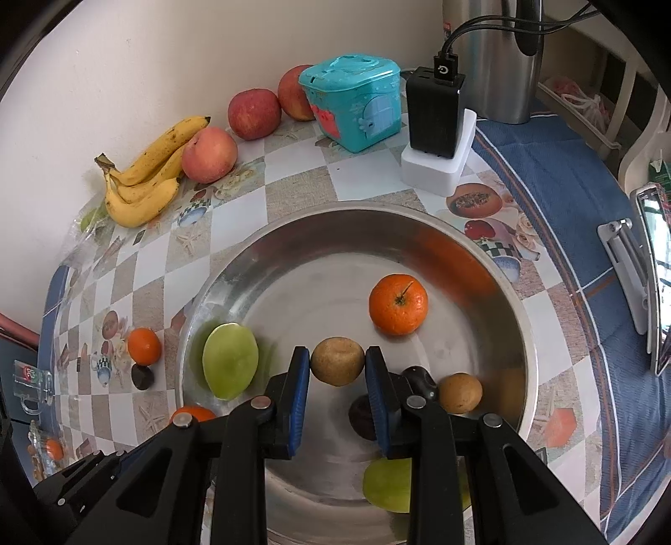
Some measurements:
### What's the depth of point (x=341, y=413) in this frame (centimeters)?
About 15.3cm.

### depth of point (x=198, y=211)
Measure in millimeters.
About 260mm.

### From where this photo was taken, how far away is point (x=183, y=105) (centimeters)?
About 27.5cm.

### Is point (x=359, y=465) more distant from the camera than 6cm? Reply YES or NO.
YES.

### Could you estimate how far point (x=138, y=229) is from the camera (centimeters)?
About 29.9cm.

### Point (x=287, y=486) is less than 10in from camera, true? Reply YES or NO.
YES.

